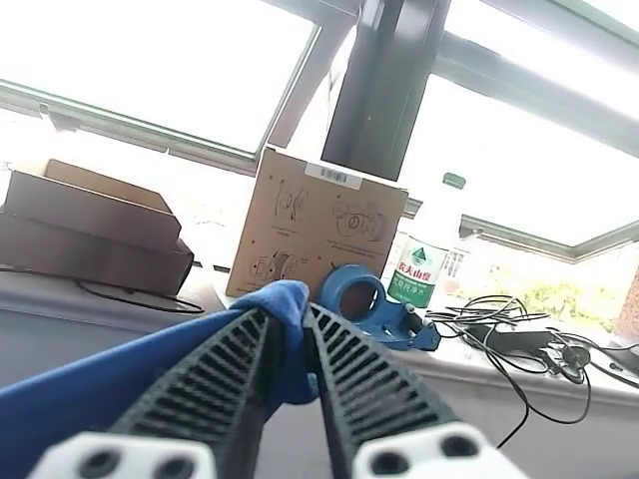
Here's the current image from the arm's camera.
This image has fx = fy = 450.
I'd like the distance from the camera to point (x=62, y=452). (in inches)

2.8 inches.

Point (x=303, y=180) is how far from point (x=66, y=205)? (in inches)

7.8 inches.

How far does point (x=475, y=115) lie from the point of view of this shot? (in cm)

69.8 centimetres.

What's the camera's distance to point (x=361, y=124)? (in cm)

48.3 centimetres.

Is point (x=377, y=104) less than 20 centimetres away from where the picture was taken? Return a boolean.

False

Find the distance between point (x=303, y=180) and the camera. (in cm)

42.3 centimetres.

